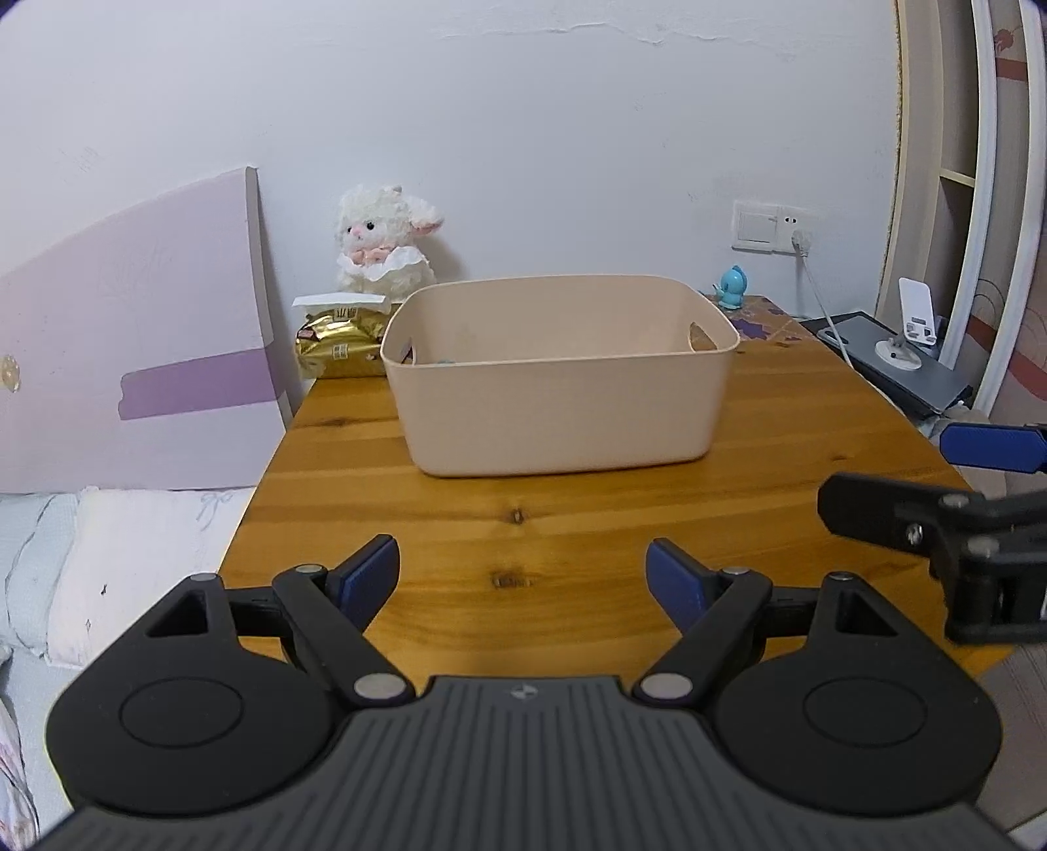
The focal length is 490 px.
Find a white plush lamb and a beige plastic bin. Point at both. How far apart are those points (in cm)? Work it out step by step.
White plush lamb: pixel (379, 222), depth ≈ 61.1 cm
Beige plastic bin: pixel (565, 374), depth ≈ 35.4 cm
Gap across the image ≈ 33.3 cm
Depth gap = 61.1 - 35.4 = 25.7 cm
Distance = sqrt(gap across the image^2 + depth gap^2) = sqrt(33.3^2 + 25.7^2) = 42.1 cm
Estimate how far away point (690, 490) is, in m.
0.41
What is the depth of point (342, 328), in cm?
58.9
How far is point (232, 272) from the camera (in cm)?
64.3
